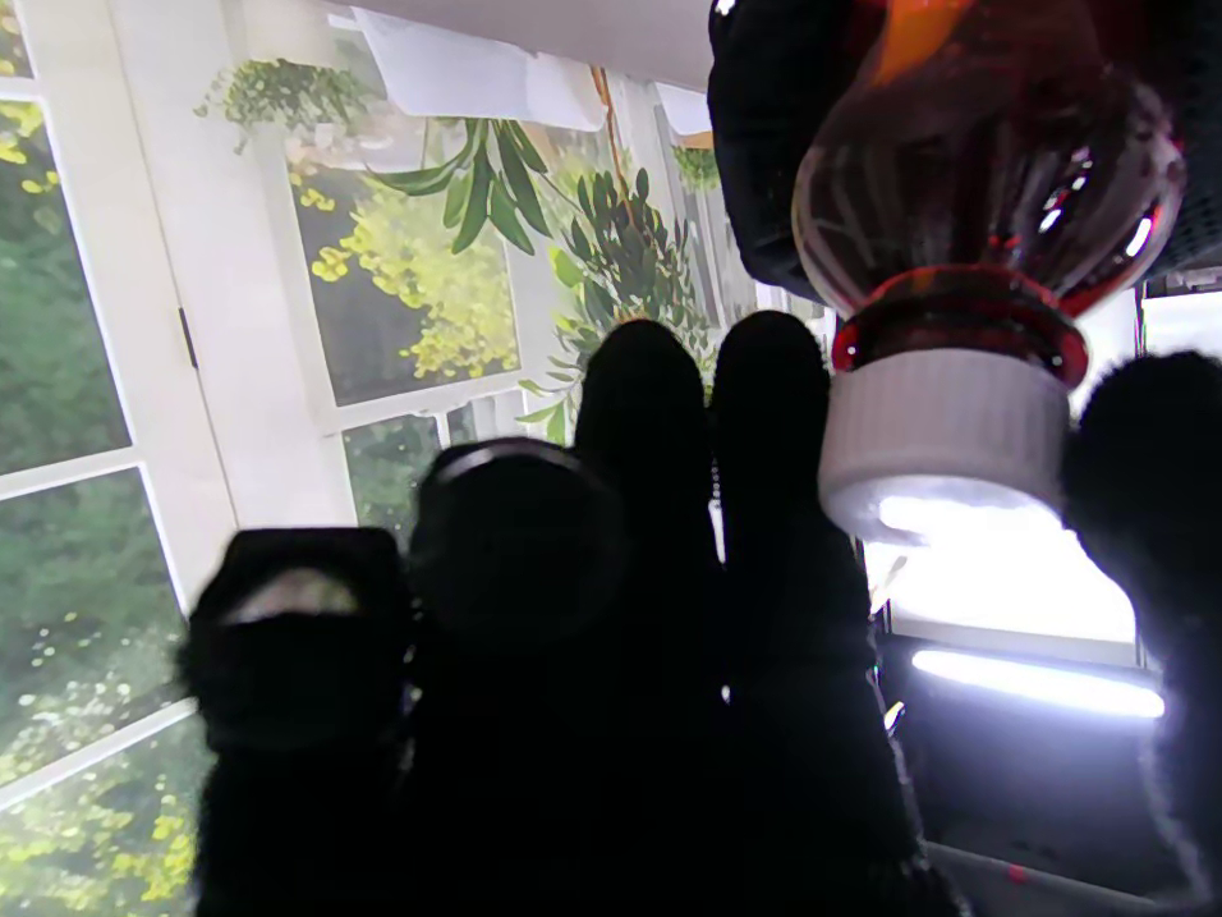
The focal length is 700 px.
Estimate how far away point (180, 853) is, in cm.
47.8
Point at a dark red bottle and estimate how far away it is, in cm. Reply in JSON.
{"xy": [982, 178], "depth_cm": 8.7}
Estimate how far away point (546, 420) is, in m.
0.693
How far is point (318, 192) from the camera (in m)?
0.500
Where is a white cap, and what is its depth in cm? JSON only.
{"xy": [943, 443], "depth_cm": 7.6}
